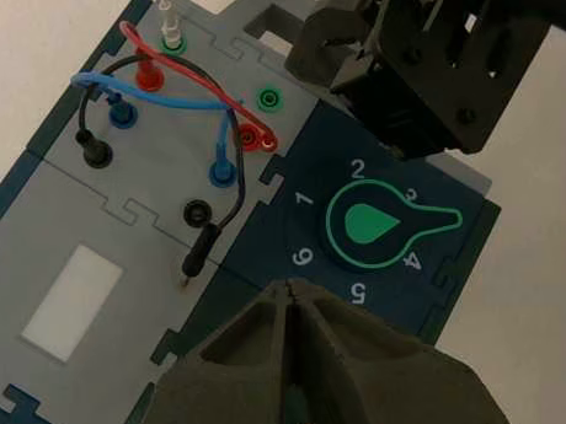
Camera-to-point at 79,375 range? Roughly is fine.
24 centimeters
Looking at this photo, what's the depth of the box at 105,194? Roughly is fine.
25 centimeters
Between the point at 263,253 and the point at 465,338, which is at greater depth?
The point at 465,338
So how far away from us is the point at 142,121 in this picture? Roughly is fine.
26 centimeters
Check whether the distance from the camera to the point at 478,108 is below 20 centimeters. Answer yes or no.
Yes
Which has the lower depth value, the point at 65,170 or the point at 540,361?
The point at 65,170
